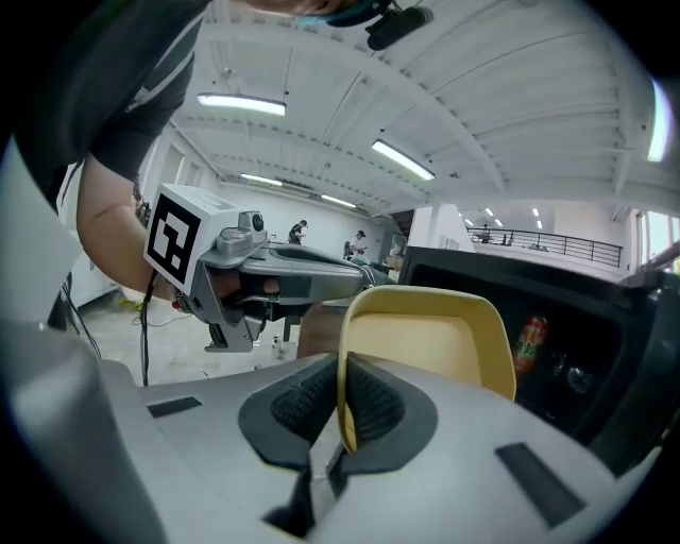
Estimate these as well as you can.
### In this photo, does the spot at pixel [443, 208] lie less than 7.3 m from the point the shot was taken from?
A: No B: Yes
B

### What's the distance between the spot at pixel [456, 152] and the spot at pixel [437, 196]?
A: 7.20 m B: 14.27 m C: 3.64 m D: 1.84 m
D

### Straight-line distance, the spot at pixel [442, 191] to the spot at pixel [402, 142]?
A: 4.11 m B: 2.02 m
B

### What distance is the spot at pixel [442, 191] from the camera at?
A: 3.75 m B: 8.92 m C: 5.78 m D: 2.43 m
A

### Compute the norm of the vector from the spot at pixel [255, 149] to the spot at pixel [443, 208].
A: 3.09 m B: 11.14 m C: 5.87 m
C

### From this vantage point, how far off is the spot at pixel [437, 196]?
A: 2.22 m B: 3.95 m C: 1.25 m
B

